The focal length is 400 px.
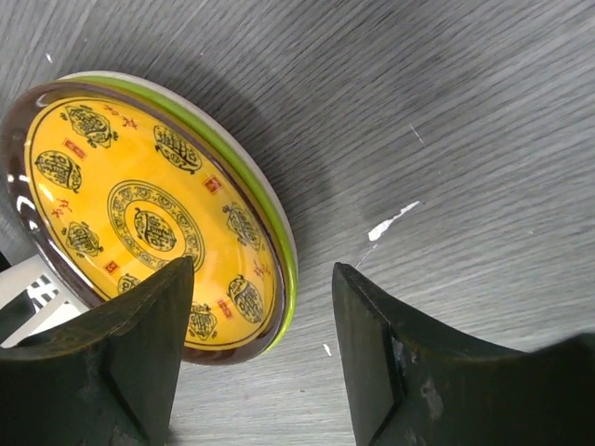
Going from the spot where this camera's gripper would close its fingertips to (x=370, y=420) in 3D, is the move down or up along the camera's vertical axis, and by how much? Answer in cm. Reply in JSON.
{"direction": "down", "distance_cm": 2.9}

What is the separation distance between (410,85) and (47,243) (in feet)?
0.649

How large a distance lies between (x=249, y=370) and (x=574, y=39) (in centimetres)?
22.7

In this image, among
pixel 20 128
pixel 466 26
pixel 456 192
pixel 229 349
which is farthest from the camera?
pixel 229 349

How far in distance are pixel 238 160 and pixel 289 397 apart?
0.176 m

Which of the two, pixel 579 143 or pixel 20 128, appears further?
pixel 20 128

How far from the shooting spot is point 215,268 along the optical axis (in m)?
0.187

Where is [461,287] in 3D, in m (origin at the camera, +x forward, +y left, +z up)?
(0.163, -0.064, -0.026)

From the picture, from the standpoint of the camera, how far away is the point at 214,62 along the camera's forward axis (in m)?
0.147

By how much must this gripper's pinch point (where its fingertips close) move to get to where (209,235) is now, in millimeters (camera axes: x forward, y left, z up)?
(26, 25, 12)

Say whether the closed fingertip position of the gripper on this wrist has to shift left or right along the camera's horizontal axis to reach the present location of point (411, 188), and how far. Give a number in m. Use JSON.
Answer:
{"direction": "right", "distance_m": 0.055}

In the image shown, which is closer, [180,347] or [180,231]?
[180,347]

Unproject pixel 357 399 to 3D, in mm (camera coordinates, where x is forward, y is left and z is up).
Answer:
(110, -16, -48)

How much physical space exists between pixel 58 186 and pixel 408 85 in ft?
0.554

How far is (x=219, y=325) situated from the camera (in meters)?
0.205

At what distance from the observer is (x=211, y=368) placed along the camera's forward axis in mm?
269

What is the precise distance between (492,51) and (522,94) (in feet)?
0.050

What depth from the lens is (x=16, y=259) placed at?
283 mm

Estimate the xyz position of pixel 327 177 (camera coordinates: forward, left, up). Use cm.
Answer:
(15.7, -1.1, 1.7)

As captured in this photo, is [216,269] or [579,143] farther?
[216,269]

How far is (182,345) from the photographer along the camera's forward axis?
0.132m

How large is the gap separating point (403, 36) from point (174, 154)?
0.300 ft

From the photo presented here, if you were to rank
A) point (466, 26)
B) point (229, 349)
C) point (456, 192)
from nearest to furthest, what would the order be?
point (466, 26) < point (456, 192) < point (229, 349)

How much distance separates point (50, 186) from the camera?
19.2 centimetres

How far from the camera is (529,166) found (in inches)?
5.13

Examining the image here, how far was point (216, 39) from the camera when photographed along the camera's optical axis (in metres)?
0.142

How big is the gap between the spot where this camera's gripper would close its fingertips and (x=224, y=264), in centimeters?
3.9
